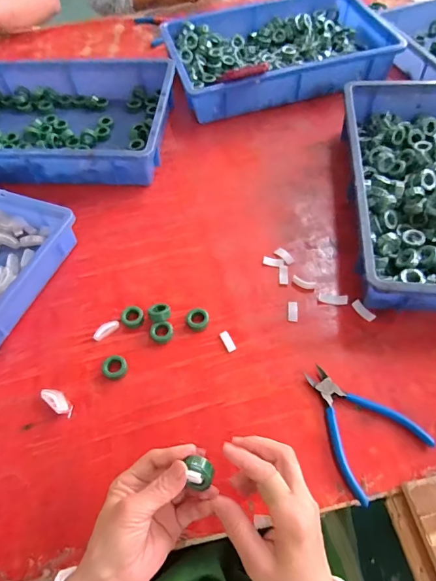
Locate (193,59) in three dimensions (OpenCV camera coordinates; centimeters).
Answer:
(-5.3, -48.8, 83.6)

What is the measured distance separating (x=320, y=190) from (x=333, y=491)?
45.2 centimetres

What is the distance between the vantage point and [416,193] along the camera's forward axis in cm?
57.3

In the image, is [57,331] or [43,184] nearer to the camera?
[57,331]

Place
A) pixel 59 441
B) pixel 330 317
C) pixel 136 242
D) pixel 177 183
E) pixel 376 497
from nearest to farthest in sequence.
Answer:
pixel 376 497, pixel 59 441, pixel 330 317, pixel 136 242, pixel 177 183

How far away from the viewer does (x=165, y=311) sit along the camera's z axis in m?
0.53

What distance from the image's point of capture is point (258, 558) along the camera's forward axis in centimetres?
29.9

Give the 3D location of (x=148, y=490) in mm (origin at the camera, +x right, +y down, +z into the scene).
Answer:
(-60, 172, 325)

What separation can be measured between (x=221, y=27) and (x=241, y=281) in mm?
657

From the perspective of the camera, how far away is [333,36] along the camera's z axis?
33.93 inches

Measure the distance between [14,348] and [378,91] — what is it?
2.389 ft

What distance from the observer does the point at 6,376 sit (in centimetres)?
50.1

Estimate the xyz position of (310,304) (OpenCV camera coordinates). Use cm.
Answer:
(12.9, 2.0, 54.0)

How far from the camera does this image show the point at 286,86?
76.2cm

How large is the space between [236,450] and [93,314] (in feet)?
0.99

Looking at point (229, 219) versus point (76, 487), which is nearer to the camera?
point (76, 487)

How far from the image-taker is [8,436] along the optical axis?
45.7cm

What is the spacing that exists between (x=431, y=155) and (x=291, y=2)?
535 mm

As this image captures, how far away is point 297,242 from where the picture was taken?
0.60m

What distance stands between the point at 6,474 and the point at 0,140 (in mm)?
615

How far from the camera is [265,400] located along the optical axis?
0.47m

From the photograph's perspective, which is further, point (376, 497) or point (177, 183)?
point (177, 183)

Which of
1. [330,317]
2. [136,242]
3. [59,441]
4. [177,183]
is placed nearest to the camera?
[59,441]
